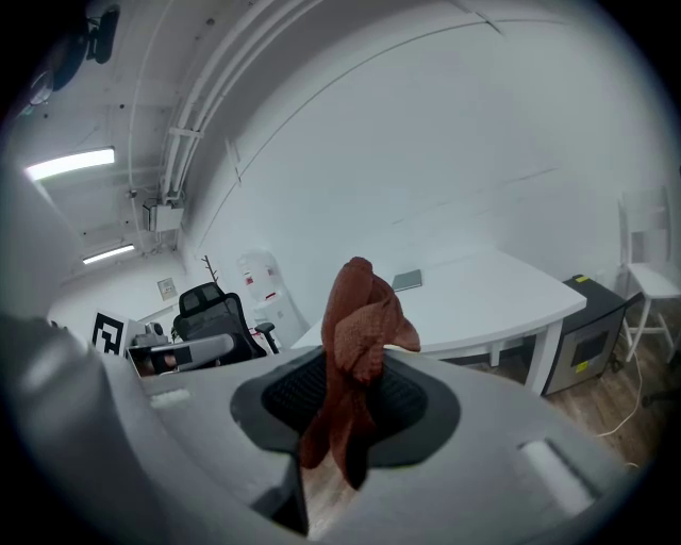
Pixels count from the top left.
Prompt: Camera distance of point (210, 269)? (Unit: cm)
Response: approximately 200.1 centimetres

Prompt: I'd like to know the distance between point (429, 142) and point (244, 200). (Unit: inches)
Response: approximately 68.5 inches

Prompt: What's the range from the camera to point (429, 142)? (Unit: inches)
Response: approximately 26.7 inches

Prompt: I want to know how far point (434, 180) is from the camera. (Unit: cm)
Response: approximately 73.4 centimetres

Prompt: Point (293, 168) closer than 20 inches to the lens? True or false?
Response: false

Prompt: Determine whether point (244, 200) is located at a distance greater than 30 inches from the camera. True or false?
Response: true

